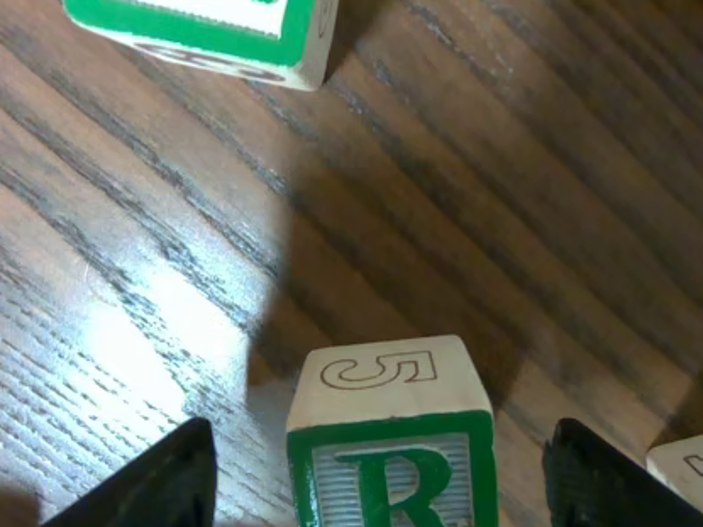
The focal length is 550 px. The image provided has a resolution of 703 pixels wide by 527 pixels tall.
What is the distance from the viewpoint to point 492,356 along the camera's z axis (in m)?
0.11

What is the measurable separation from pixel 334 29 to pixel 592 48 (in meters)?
0.04

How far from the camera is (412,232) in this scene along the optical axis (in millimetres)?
102

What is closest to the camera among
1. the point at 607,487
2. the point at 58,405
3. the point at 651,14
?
the point at 607,487

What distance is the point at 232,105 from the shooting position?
0.324 ft

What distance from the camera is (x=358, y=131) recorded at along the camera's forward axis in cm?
9.9

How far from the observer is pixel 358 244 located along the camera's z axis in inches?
4.07

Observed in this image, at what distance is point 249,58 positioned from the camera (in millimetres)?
68

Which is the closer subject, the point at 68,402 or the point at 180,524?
the point at 180,524

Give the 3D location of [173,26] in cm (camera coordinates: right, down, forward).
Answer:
(-2.2, -2.9, 6.8)

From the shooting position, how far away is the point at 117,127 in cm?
10.0

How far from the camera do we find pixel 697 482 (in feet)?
0.32

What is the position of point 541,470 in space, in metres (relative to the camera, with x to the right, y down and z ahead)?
(0.039, 0.043, 0.112)

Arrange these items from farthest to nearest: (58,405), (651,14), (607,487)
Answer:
(58,405) > (651,14) > (607,487)

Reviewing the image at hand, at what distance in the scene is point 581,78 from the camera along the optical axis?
0.313ft

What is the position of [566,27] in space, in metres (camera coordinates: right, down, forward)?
(0.038, -0.041, 0.094)

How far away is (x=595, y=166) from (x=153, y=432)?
0.10 m

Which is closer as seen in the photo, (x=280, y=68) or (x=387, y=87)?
(x=280, y=68)

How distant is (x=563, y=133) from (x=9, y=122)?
100 mm

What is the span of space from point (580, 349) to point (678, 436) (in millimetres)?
29

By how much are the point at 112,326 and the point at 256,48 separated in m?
0.07

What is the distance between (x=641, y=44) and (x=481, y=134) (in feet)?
0.10

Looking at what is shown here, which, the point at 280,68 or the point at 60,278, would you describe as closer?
the point at 280,68
